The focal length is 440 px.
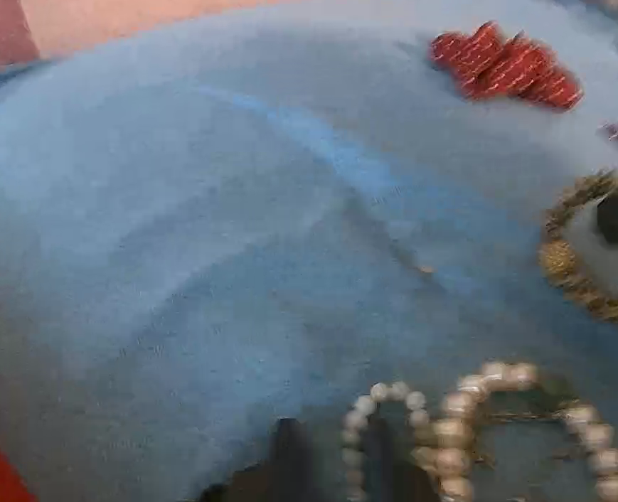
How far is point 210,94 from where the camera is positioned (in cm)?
25.9

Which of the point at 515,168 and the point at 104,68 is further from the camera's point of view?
the point at 104,68

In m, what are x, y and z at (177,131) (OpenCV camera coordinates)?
(-0.073, -0.069, 0.232)

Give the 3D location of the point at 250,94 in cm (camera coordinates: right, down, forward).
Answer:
(-3.6, -9.7, 25.7)

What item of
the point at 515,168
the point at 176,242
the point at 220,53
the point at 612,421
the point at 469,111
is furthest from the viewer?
the point at 220,53

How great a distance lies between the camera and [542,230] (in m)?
0.175

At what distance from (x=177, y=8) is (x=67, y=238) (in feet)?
1.143

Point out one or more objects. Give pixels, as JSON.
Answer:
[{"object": "pearl necklace", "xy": [599, 457]}]

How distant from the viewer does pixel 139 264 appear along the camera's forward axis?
167mm

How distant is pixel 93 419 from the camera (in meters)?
0.123

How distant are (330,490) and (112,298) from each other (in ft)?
0.350

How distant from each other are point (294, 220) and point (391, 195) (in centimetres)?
4.4

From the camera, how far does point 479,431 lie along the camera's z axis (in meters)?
0.117

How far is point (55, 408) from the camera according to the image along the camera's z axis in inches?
4.94

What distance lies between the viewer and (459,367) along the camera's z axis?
0.435 feet

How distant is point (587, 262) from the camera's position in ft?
0.535

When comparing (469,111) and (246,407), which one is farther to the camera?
(469,111)
